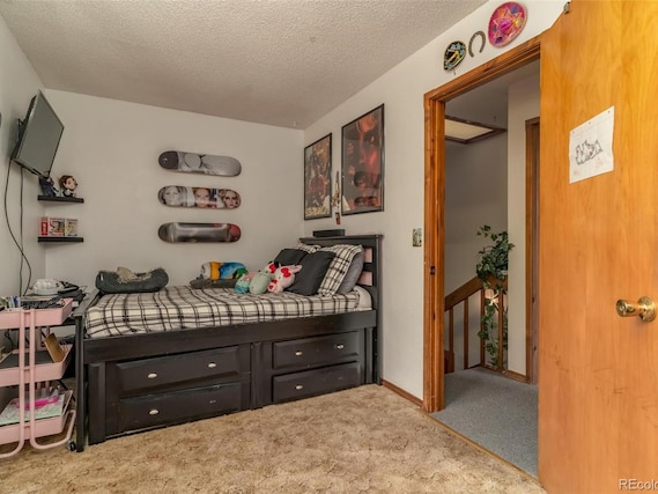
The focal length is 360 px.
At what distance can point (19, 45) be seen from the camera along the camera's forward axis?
8.06 feet

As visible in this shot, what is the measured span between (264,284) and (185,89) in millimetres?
1863

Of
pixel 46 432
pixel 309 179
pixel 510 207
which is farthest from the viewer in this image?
pixel 309 179

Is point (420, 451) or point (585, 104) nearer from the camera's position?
point (585, 104)

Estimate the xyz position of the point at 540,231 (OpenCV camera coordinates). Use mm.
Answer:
(994, -70, 1709)

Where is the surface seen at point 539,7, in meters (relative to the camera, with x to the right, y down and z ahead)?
(1.04, -1.18, 1.80)

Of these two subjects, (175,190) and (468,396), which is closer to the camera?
(468,396)

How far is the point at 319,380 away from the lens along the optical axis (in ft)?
8.77

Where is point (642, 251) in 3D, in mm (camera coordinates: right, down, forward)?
(938, 14, 1093)

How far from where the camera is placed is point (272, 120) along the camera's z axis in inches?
158

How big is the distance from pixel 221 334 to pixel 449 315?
8.46 feet

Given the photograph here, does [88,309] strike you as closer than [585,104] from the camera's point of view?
No

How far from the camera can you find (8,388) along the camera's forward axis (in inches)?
89.2

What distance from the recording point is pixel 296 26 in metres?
2.25

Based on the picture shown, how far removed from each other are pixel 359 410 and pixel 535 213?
2.11 metres

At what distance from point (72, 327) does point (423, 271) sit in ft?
10.5

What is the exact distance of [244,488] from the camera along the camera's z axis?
1632 mm

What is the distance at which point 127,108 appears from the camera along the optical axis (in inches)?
137

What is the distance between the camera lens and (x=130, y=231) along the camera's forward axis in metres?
3.50

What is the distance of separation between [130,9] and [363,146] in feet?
6.16

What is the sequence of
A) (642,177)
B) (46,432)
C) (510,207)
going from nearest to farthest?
(642,177)
(46,432)
(510,207)

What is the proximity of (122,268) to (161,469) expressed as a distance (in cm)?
191

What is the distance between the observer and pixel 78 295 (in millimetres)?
2540
